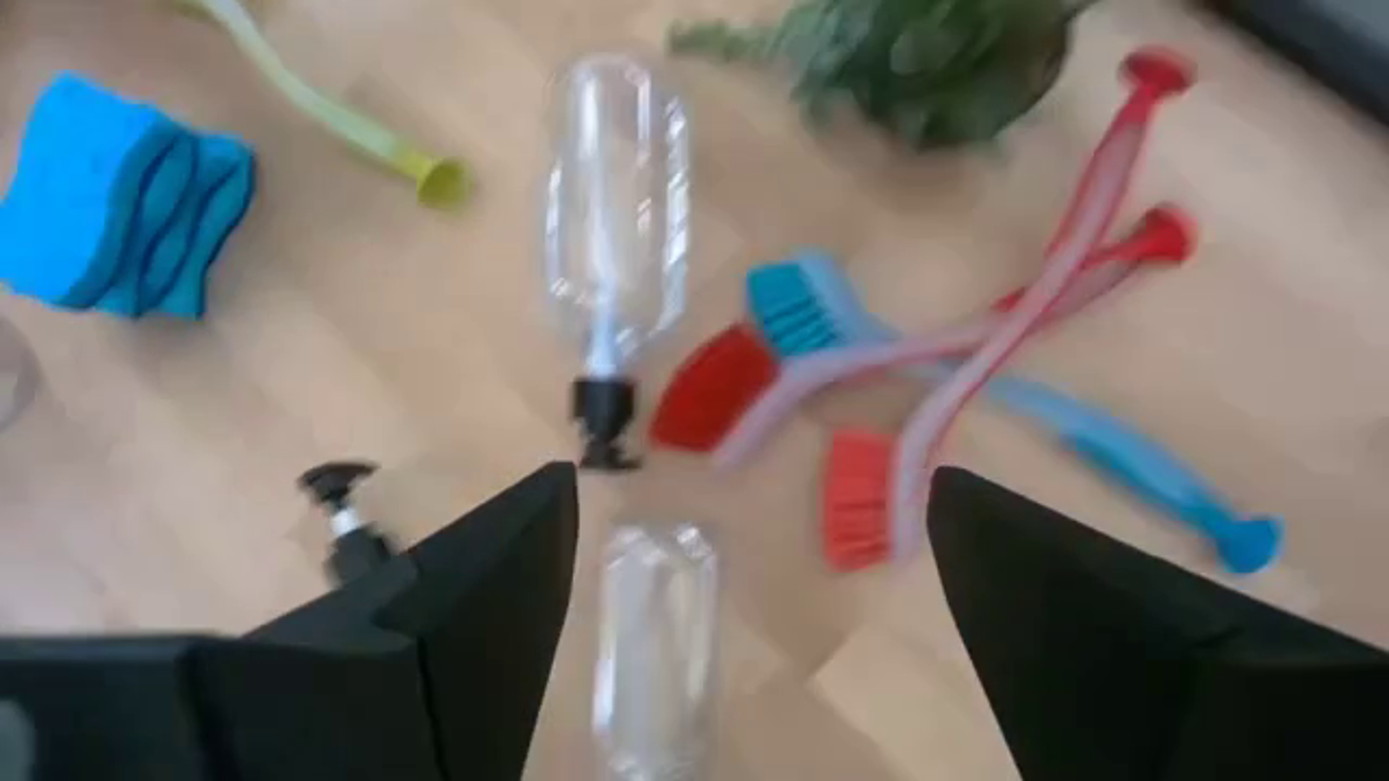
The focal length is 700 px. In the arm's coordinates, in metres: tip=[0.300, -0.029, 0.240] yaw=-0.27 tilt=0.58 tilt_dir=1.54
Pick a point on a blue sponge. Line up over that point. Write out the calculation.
Blue sponge: at (126, 202)
Going straight down, the gripper lands at: (790, 523)
Error right in the image ≈ -0.320 m
Error up in the image ≈ 0.155 m
Image right, in the arm's axes = (cos(yaw), sin(yaw)) = (cos(-0.27), sin(-0.27)) = (0.964, -0.267)
Image up, in the arm's axes = (-sin(yaw), cos(yaw)) = (0.267, 0.964)
Move = error right × image right + error up × image up = -0.320 × (0.964, -0.267) + 0.155 × (0.267, 0.964) = (-0.267, 0.235) m
Target = tip + move = (0.300, -0.029) + (-0.267, 0.235) = (0.033, 0.206) m
Distance to move = √((-0.267)² + 0.235²) = 0.356 m
Lined up to begin with (within 0.02 m)? 0.356 ≥ 0.02, so no
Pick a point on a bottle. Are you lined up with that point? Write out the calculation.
Bottle: at (619, 170)
Going straight down, the gripper lands at: (790, 523)
Error right in the image ≈ -0.089 m
Error up in the image ≈ 0.193 m
Image right, in the arm's axes = (cos(yaw), sin(yaw)) = (cos(-0.27), sin(-0.27)) = (0.964, -0.267)
Image up, in the arm's axes = (-sin(yaw), cos(yaw)) = (0.267, 0.964)
Move = error right × image right + error up × image up = -0.089 × (0.964, -0.267) + 0.193 × (0.267, 0.964) = (-0.034, 0.210) m
Target = tip + move = (0.300, -0.029) + (-0.034, 0.210) = (0.266, 0.181) m
Distance to move = √((-0.034)² + 0.210²) = 0.213 m
Lined up (within 0.02 m)? 0.213 ≥ 0.02, so no
